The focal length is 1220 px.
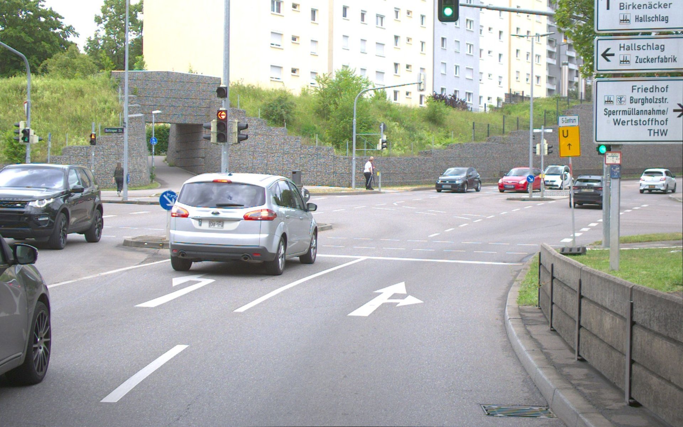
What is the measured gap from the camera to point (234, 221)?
19.2 meters

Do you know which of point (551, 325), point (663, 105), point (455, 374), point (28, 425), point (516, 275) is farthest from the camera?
point (516, 275)

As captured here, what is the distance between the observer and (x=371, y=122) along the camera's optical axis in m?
76.9

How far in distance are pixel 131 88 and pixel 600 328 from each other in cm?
6251

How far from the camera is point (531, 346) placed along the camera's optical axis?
11.5 metres

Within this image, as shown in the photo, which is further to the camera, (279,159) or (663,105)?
(279,159)

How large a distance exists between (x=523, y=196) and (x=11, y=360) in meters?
54.1

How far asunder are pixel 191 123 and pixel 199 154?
97.4 inches

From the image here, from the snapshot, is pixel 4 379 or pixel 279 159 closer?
pixel 4 379

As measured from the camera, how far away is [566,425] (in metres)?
8.44

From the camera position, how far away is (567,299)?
38.4 feet

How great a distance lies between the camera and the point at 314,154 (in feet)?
231

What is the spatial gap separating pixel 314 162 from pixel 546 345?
59287 mm

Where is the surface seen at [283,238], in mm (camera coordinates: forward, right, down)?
(19397, -888, 467)

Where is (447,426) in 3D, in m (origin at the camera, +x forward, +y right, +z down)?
(8.23, 0.73, 1.45)

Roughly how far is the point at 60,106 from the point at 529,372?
60.7 m

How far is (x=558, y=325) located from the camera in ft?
40.4

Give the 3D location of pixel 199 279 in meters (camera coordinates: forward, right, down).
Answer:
(18.70, -2.14, 1.08)

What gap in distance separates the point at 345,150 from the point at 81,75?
16.8 m

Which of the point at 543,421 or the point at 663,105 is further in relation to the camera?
the point at 663,105

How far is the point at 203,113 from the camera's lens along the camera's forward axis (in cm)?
7396

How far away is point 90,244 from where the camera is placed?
2564cm

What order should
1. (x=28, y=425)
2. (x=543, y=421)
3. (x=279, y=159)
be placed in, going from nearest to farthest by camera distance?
(x=28, y=425) → (x=543, y=421) → (x=279, y=159)
